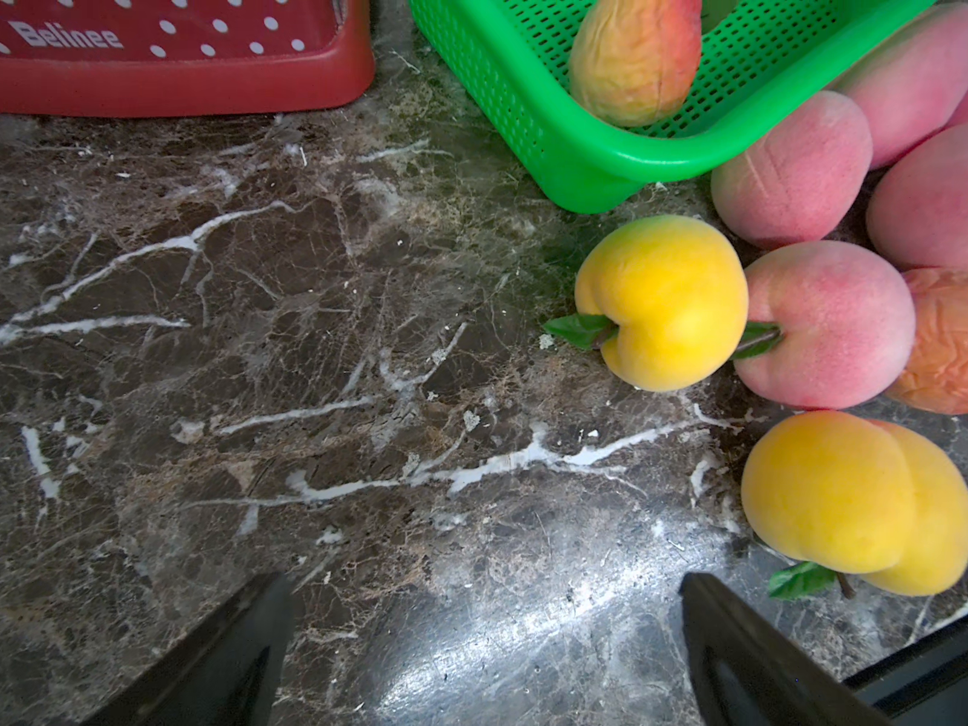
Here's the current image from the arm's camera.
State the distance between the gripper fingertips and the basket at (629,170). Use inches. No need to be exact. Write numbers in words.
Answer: Six inches
